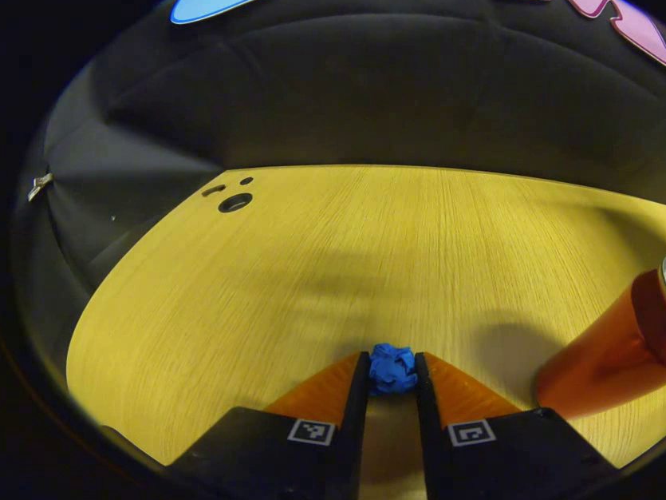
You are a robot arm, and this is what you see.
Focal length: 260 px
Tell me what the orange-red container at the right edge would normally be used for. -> It looks like a cup or similar container, normally used for holding drinks or other contents.
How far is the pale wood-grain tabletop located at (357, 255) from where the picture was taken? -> 22.2 cm.
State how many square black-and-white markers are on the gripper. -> There are two square markers on the gripper.
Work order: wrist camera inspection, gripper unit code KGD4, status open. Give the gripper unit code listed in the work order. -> The gripper unit code is KGD4.
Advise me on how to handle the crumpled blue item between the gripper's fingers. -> Grip it gently to avoid squashing it.
